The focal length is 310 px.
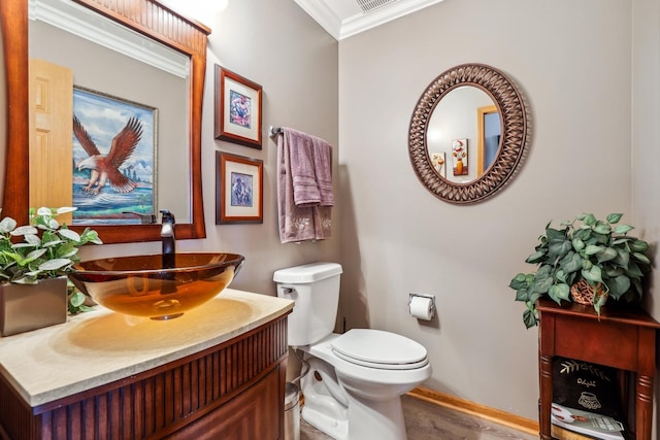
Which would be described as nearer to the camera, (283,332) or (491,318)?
(283,332)

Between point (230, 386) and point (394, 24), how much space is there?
2203mm

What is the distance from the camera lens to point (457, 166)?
5.82ft

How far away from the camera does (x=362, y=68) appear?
84.0 inches

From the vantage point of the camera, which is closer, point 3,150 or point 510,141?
point 3,150

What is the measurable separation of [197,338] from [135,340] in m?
0.13

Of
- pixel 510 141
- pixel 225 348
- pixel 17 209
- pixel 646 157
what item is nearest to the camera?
pixel 225 348

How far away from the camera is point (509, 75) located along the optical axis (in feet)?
5.36

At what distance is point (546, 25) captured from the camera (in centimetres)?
155

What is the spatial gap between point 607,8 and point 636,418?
1.72 metres

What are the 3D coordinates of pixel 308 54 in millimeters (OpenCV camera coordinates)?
(-134, -1056, 1949)

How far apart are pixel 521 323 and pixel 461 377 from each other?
0.48 m

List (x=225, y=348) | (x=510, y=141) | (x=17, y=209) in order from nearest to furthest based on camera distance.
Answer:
(x=225, y=348) < (x=17, y=209) < (x=510, y=141)

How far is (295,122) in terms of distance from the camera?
1.83 meters

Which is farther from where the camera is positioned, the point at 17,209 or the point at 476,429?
the point at 476,429

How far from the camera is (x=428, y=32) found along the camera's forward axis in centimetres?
188

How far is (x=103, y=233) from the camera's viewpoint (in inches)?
38.9

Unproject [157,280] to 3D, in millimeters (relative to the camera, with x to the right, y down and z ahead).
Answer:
(-373, 131, 661)

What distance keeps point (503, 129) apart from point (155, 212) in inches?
67.3

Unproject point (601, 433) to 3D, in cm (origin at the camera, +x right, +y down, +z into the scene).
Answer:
(100, 79, 113)

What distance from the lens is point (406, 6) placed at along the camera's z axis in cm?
192

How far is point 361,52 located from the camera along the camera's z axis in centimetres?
214

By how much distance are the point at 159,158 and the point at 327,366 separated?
1272 millimetres
